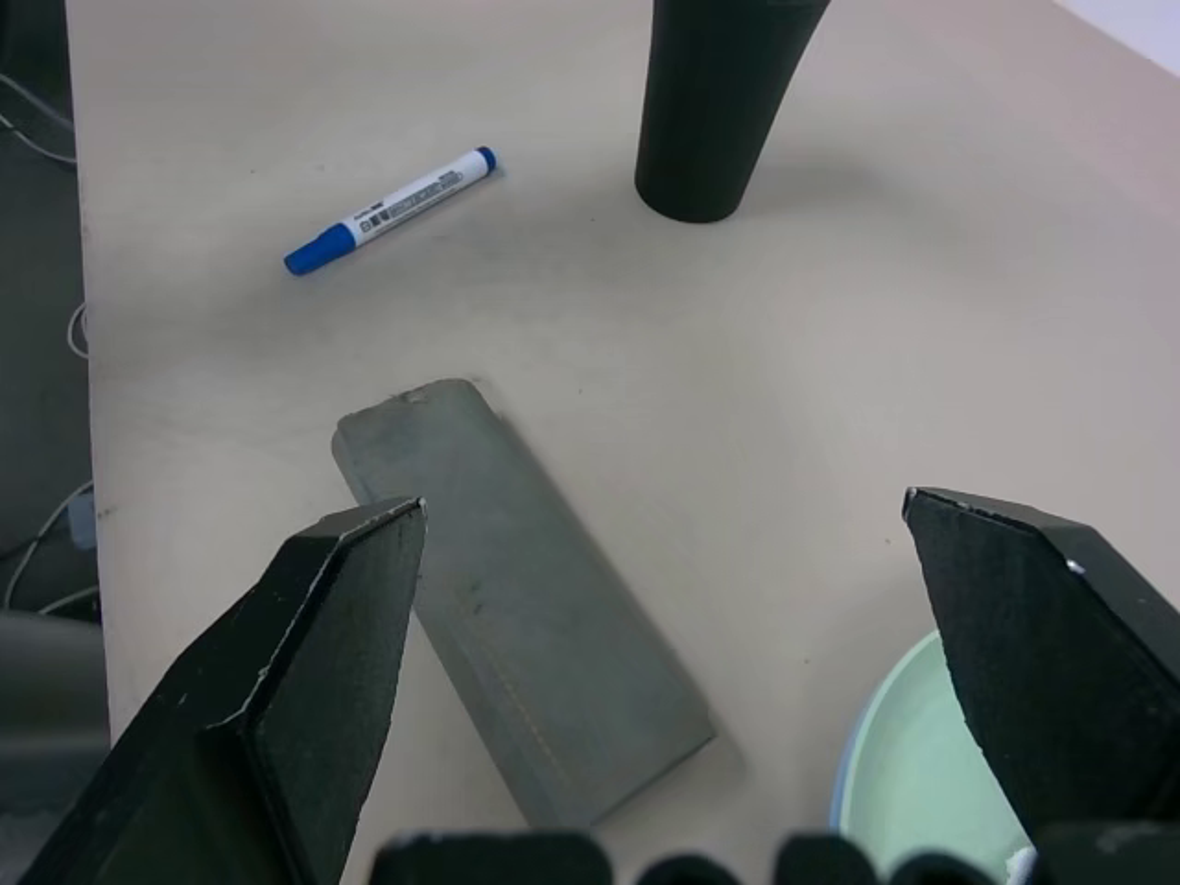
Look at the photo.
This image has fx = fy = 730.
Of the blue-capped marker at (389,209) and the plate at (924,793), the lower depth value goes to the plate.
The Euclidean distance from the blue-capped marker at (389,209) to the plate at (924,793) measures 32.4 cm.
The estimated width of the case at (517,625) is 6.1 cm.
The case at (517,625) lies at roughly 22.2 cm from the camera.
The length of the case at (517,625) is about 15.4 cm.
